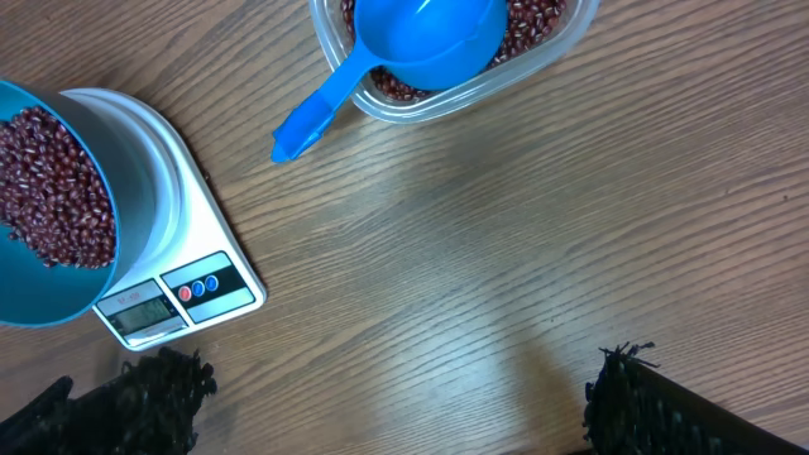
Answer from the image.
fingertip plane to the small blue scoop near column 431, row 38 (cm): 18.6
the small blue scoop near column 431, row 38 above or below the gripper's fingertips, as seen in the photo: above
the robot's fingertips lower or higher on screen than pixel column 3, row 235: lower
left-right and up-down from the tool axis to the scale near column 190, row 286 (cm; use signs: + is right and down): (-18.5, +12.5)
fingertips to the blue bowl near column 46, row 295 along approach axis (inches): 7.1
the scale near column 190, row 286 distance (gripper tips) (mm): 319
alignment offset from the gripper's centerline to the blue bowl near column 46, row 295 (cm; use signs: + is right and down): (-26.5, +10.2)
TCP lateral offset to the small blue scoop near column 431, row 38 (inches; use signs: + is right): +0.6
